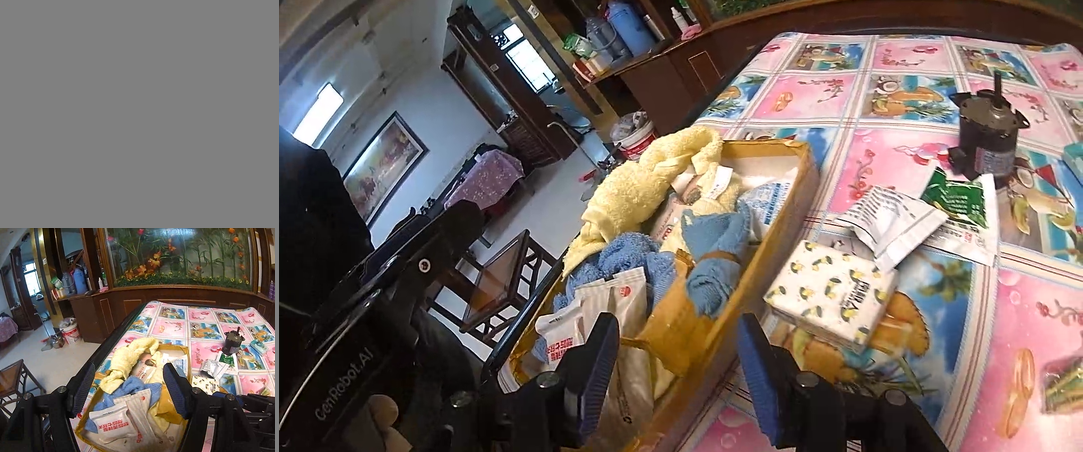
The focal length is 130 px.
<question>From this vantage point, how far off is the yellow towel at <130, 358>? Answer in millimetres.</question>
<answer>Approximately 294 mm</answer>
<question>How far does the camera sit from the blue towel at <130, 385>? Answer in millimetres.</question>
<answer>Approximately 248 mm</answer>
<question>Relative to the lemon-print tissue pack at <205, 383>, how far back does pixel <194, 297> sit? Answer in millimetres.</question>
<answer>Approximately 968 mm</answer>
<question>i need the depth for the dark motor-like can at <232, 342>
Answer in millimetres.</question>
<answer>Approximately 303 mm</answer>
<question>Which one is less deep in the scene, pixel <126, 408> or the shallow cardboard box at <185, 352>?</question>
<answer>Pixel <126, 408></answer>
<question>Which has the lower depth value, pixel <186, 291> or pixel <146, 408>?</question>
<answer>Pixel <146, 408></answer>
<question>Which has the larger depth value, pixel <70, 231> or pixel <53, 380>?</question>
<answer>Pixel <70, 231></answer>
